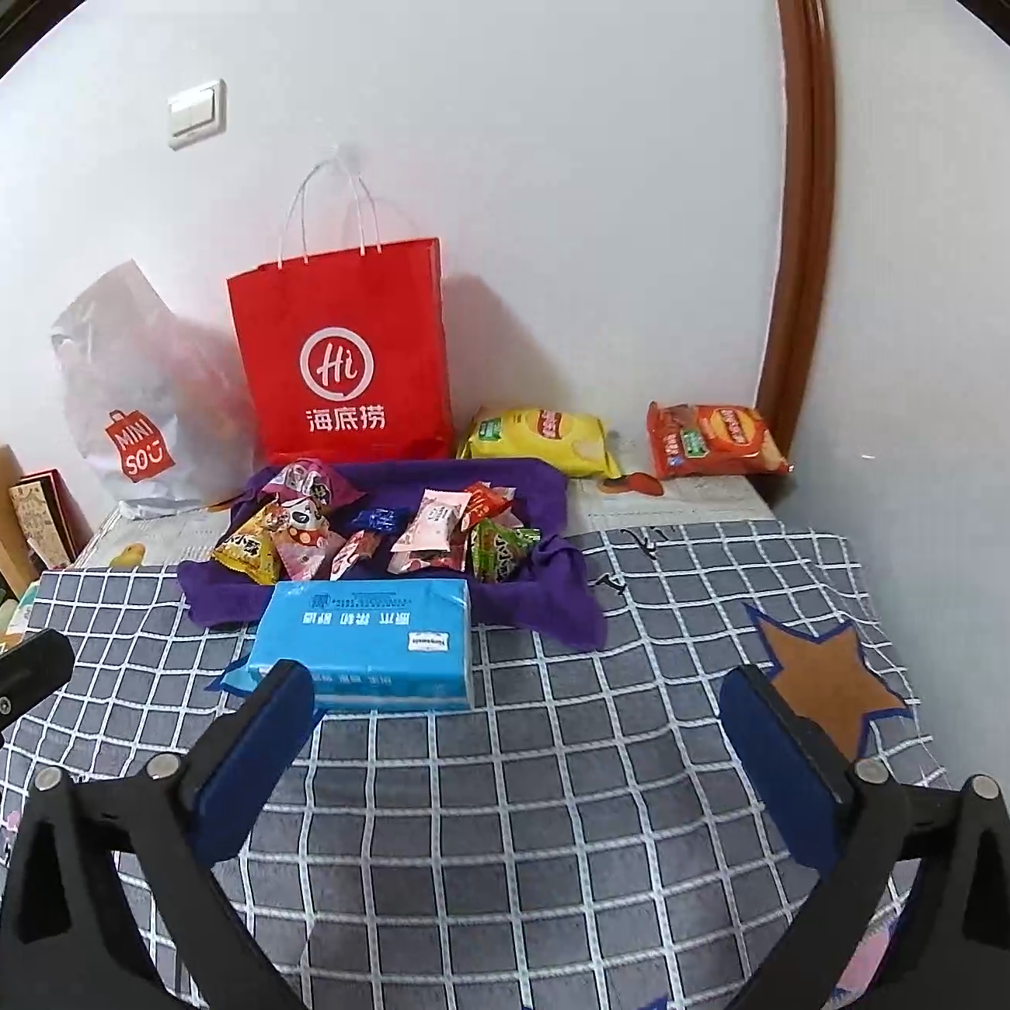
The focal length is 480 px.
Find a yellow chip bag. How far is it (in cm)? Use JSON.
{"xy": [570, 444], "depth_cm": 56.1}
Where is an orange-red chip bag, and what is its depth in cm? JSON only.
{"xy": [691, 440], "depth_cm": 57.4}
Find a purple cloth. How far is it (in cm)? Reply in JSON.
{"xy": [548, 597], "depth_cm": 37.2}
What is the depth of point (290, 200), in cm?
43.5
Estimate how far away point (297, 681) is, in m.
0.098
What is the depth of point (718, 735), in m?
0.299
